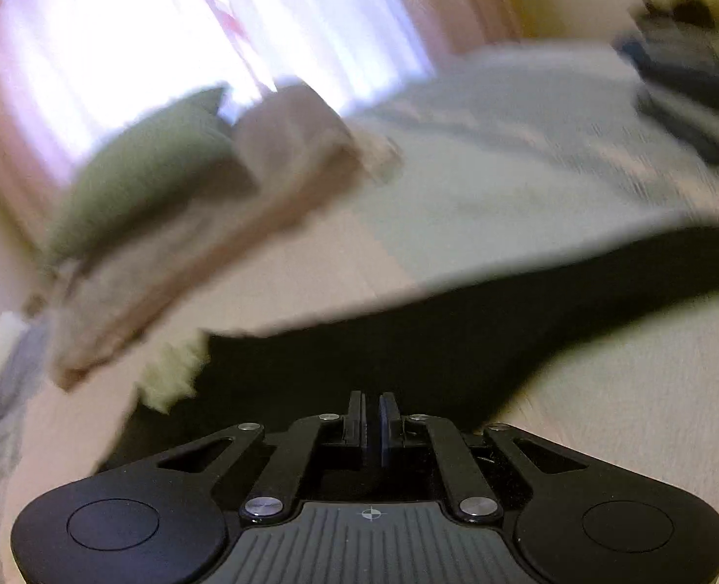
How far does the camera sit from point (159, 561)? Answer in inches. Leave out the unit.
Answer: 1.5
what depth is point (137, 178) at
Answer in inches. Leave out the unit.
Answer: 16.2
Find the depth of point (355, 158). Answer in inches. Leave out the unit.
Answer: 16.0
